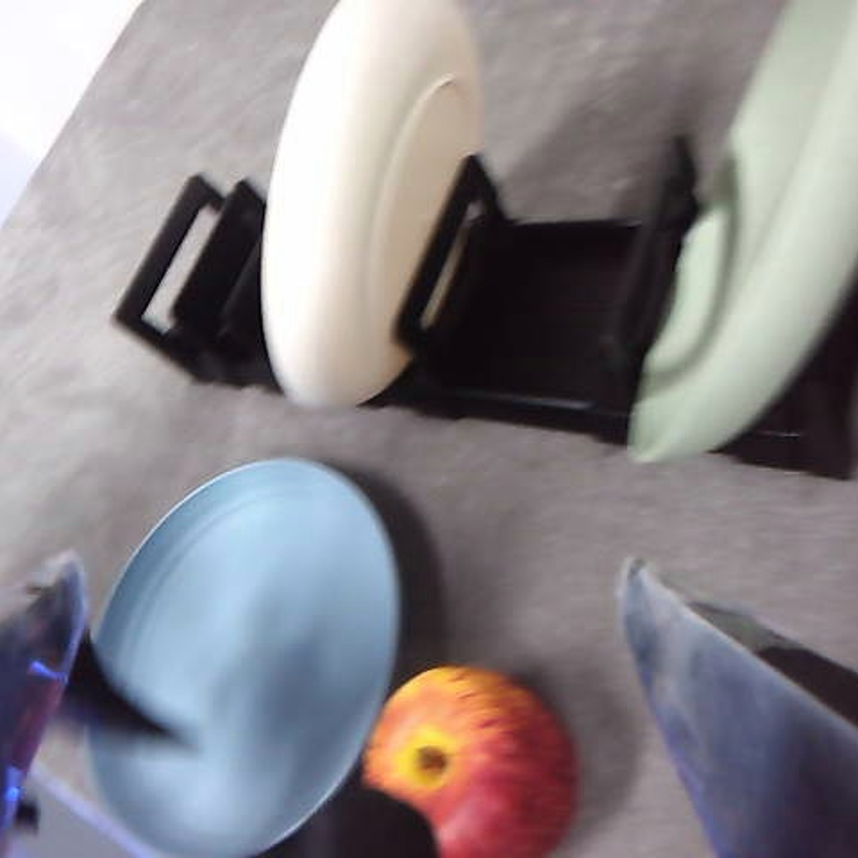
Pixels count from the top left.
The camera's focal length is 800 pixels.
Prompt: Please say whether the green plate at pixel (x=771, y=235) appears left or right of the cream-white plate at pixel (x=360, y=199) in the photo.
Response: Right

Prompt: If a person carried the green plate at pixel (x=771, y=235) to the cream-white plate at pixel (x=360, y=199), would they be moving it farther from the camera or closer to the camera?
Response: Farther

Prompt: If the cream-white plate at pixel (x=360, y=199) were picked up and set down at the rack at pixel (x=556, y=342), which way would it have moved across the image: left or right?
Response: Right

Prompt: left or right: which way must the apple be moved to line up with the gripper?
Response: Left

